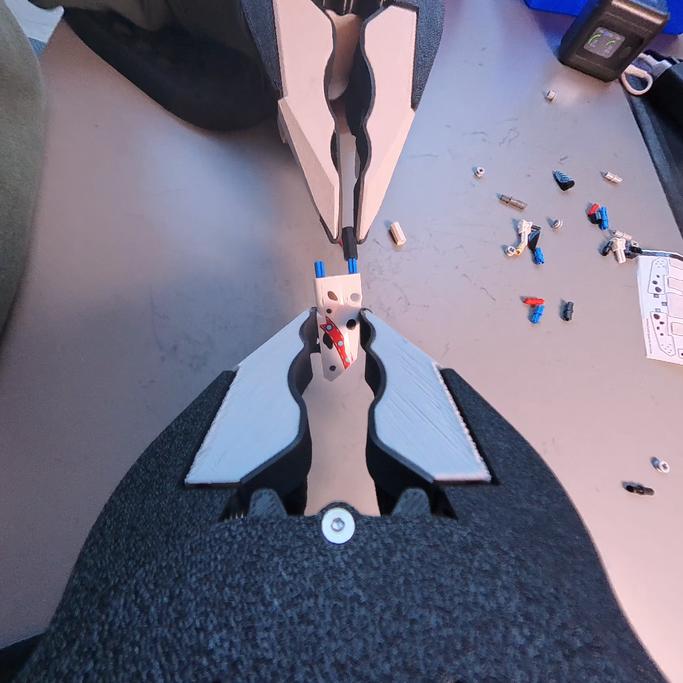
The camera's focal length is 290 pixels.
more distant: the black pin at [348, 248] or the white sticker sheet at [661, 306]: white sticker sheet
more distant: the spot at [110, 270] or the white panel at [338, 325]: spot at [110, 270]
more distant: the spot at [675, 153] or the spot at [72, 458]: spot at [675, 153]
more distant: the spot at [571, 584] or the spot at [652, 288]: spot at [652, 288]
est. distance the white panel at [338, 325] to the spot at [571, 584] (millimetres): 116
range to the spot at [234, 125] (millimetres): 225
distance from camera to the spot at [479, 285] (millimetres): 224
